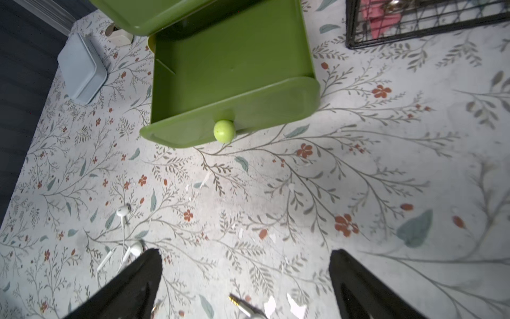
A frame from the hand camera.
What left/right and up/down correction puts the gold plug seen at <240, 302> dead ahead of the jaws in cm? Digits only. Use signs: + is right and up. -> [-0.8, -11.8]
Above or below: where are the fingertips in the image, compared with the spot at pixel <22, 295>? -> above
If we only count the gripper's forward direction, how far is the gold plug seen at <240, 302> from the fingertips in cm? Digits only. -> 3.9
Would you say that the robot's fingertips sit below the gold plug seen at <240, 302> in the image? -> no
